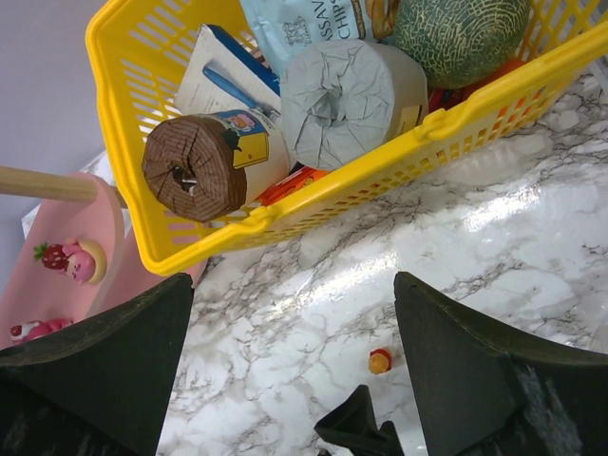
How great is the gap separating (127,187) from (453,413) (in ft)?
1.261

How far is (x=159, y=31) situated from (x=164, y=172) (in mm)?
208

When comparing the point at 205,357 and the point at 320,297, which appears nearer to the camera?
the point at 320,297

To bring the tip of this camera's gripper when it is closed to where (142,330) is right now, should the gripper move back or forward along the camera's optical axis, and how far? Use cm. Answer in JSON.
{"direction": "back", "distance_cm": 4.5}

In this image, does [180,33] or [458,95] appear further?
[180,33]

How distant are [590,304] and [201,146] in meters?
0.442

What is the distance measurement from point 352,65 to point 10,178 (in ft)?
1.227

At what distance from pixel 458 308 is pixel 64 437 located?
9.3 cm

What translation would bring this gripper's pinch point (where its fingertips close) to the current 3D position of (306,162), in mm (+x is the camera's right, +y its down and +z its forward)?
(6, -79, 180)

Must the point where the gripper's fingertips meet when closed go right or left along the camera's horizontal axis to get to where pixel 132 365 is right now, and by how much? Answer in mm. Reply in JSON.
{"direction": "left", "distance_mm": 40}

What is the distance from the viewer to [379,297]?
508mm

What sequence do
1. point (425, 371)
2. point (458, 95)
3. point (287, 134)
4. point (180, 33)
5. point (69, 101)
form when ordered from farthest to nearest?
point (69, 101) → point (180, 33) → point (458, 95) → point (287, 134) → point (425, 371)

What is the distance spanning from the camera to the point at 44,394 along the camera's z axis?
66mm

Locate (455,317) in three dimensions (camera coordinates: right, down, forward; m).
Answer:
(0.037, 0.022, 0.093)

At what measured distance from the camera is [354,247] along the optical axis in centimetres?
52.7

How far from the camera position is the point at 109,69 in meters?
0.427

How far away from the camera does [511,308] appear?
43.7cm

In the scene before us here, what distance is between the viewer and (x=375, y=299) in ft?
1.674

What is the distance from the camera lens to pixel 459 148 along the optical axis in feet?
1.343

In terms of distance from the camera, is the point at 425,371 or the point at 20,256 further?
the point at 20,256

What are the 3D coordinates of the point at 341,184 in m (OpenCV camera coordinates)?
(0.027, -0.035, 0.290)

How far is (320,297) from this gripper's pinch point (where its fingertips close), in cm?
40.6

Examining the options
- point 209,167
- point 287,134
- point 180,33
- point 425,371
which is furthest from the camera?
point 180,33

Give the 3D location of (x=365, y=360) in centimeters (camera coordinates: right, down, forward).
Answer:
(8.1, 18.0, 51.2)

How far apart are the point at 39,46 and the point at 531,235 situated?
0.696 m

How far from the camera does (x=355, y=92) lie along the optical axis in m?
0.284

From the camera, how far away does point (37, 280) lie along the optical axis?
0.530m
